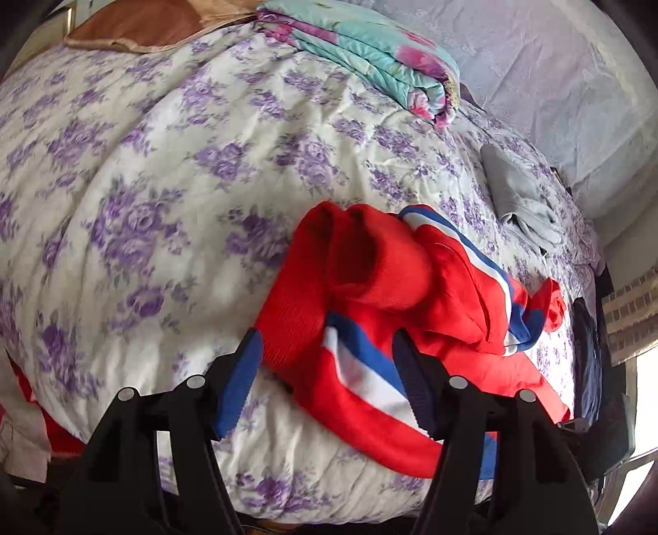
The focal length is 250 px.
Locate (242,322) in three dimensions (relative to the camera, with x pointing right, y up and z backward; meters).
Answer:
(-0.047, -0.029, -0.134)

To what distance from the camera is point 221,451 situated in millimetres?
100

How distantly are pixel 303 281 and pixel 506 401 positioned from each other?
0.387 feet

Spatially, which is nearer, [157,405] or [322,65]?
[157,405]

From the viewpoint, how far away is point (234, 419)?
2.87 inches

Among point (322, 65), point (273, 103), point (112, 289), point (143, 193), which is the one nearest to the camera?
point (112, 289)

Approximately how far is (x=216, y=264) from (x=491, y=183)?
50.7cm

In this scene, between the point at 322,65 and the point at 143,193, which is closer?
the point at 143,193

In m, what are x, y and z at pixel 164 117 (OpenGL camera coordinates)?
(-0.143, 0.135, -0.158)

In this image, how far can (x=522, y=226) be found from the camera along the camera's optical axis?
372 millimetres

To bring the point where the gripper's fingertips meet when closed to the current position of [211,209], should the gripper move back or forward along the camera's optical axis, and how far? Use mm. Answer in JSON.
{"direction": "forward", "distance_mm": 23}

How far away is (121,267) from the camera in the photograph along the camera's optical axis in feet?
0.36

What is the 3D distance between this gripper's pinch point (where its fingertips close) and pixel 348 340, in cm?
1.4

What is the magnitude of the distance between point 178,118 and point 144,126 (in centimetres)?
4.1

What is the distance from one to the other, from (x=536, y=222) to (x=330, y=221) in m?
0.45

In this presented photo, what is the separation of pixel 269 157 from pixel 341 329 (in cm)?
15.1

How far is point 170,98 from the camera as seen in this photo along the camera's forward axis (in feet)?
0.53

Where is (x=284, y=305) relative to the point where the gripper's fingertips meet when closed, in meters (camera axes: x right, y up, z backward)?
(-0.023, 0.016, -0.004)

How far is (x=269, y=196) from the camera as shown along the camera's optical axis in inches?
7.03

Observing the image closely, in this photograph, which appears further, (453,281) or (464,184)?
(464,184)

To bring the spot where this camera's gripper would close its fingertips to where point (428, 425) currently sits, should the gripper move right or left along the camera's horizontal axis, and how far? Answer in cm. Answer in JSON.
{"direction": "right", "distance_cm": 3.3}

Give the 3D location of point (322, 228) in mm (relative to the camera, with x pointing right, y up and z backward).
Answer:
(-3, 27, -164)

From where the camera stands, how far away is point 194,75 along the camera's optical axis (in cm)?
18.3

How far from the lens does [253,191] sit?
6.87 inches

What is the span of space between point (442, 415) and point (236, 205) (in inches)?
6.54

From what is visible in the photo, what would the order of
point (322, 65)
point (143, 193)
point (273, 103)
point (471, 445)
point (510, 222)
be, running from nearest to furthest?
point (471, 445)
point (143, 193)
point (273, 103)
point (322, 65)
point (510, 222)

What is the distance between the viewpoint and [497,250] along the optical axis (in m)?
0.33
